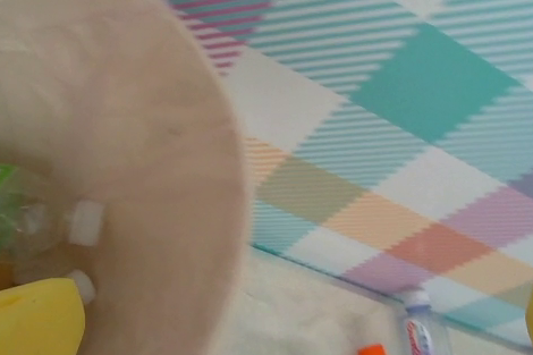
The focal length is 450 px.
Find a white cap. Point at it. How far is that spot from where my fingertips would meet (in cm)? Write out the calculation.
Where the fingertips would meet: pixel (304, 301), depth ≈ 9.3 cm
White cap: pixel (86, 219), depth ≈ 32.2 cm
Forward = object depth − fingertip depth = 32.2 − 9.3 = 22.9 cm
Right of the fingertips ≈ -15.7 cm
Down from the fingertips ≈ 2.8 cm
Straight-line distance = √(forward² + right² + down²) = √(22.9² + (-15.7)² + 2.8²) = 27.9 cm
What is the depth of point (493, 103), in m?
0.328
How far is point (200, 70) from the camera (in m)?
0.223
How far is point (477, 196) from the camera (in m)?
0.417
